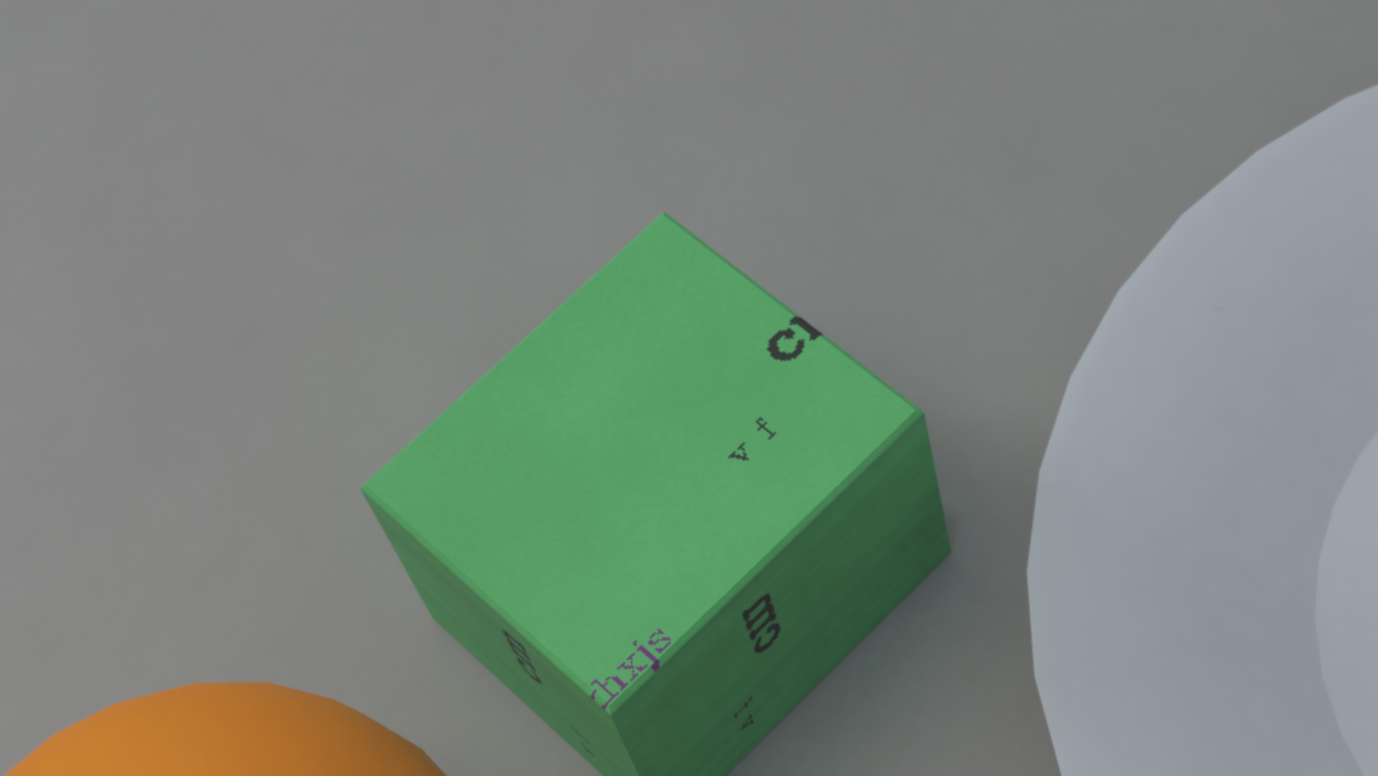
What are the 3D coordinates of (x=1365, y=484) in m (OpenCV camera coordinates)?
(0.103, 0.015, 0.429)

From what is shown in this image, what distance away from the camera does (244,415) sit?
0.475 metres

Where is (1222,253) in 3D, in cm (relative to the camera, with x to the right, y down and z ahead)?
(8.3, -2.1, 43.9)

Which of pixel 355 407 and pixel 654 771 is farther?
pixel 355 407

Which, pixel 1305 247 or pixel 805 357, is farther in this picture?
pixel 1305 247

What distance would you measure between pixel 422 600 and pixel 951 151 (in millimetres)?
119

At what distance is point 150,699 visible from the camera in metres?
0.378

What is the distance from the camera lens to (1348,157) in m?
0.444

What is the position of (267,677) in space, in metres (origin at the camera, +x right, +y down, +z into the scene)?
(-0.067, 0.046, 0.449)

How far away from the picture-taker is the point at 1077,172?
47.2 cm

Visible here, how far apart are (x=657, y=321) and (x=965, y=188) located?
8.0 cm

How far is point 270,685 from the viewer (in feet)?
1.263

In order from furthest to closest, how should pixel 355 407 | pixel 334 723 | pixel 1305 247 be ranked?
1. pixel 355 407
2. pixel 1305 247
3. pixel 334 723

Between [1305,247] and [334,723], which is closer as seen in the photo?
[334,723]

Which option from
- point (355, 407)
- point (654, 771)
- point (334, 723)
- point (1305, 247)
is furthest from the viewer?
point (355, 407)

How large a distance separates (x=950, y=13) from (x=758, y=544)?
0.136 meters

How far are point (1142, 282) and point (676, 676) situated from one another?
10.0 centimetres

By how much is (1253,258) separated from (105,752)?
0.191 meters

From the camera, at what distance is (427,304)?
0.480m

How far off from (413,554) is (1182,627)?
11.3cm

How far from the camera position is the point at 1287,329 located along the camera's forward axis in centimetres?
43.6

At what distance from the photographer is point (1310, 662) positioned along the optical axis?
0.415 metres

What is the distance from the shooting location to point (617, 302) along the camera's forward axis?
1.375ft
